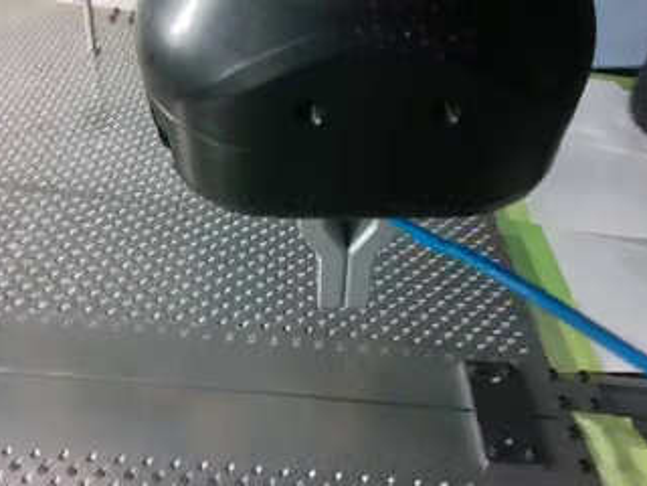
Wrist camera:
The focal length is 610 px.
camera depth of pixel <627, 241>: 73 cm
viewer distance to pixel <178, 448>: 45 cm
sensor-to-pixel <482, 335> distance: 59 cm
